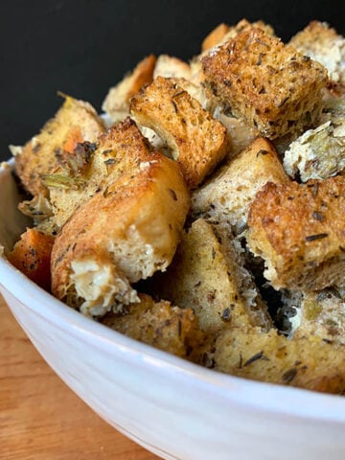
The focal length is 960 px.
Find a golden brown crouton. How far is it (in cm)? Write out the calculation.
Position in the image: (121, 226)
Opposite edges: (80, 309), (155, 153)
Apparent span = √((155 - 80)² + (309 - 153)²) = 173 px
True span ≈ 4.4 cm
Depth = focal length × true span / apparent span = 960 × 4.4 / 173 = 24.4 cm
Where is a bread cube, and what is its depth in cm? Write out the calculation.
Position in the image: (265, 82)
Opposite edges: (211, 50), (318, 113)
Apparent span = √((318 - 211)² + (113 - 50)²) = 124 px
True span ≈ 3.6 cm
Depth = focal length × true span / apparent span = 960 × 3.6 / 124 = 27.9 cm
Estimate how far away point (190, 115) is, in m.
0.281
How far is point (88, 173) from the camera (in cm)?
28.8
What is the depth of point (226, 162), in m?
0.281
